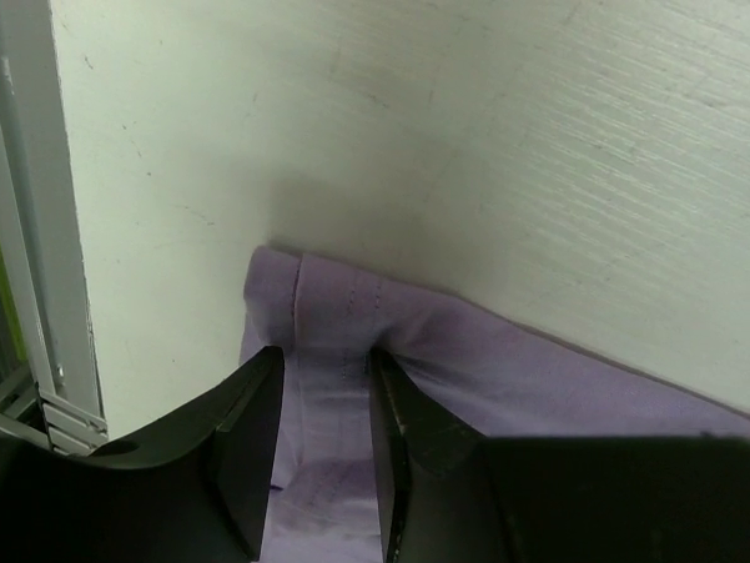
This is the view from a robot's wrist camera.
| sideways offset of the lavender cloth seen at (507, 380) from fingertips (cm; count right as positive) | 5.1 |
